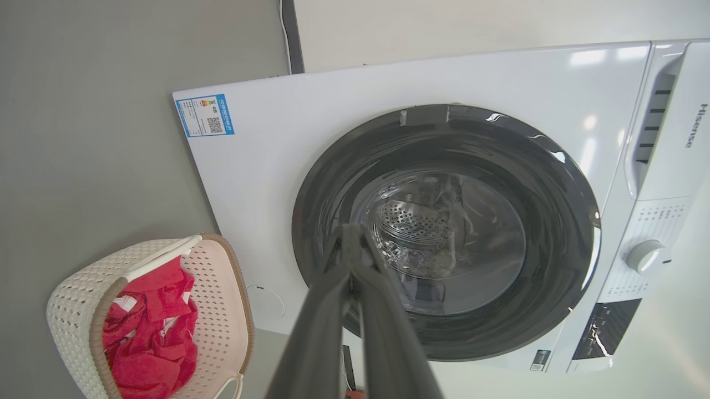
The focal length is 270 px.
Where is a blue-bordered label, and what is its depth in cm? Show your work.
Position in the image: (203, 111)
Edges: (201, 97), (207, 135)
Span in the image = √((207 - 201)² + (135 - 97)²) = 38 px
Actual span ≈ 6.5 cm
Depth = focal length × actual span / span in the image = 270 × 6.5 / 38 = 46.2 cm
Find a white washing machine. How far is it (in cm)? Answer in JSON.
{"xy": [511, 161], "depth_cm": 38.7}
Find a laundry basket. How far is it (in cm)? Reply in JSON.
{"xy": [85, 294], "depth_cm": 28.7}
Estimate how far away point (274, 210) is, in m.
0.53
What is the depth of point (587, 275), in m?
0.42
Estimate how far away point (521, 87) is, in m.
0.37
